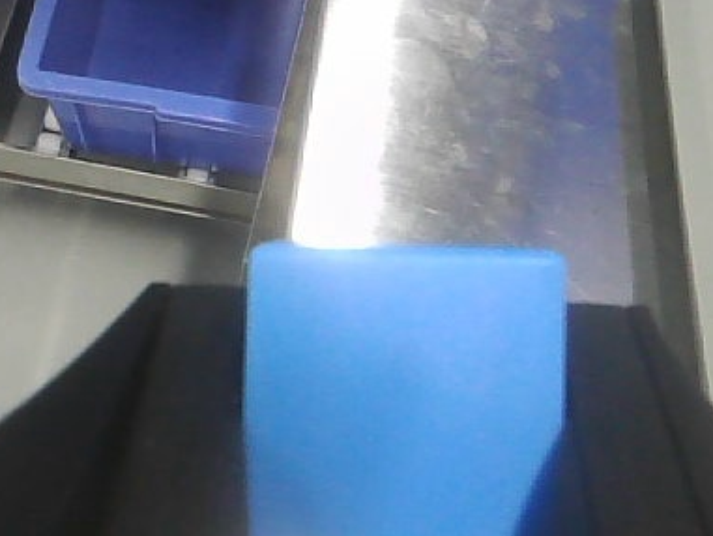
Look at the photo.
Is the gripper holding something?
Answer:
Yes, the gripper has an object between its jaws.
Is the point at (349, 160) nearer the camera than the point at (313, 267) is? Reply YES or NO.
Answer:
NO
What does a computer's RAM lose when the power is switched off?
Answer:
The data stored in it
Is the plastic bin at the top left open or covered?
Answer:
Open at the top
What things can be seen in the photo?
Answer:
A bright blue block, dark gripper jaws, a blue plastic bin and a shiny metal surface are in view.
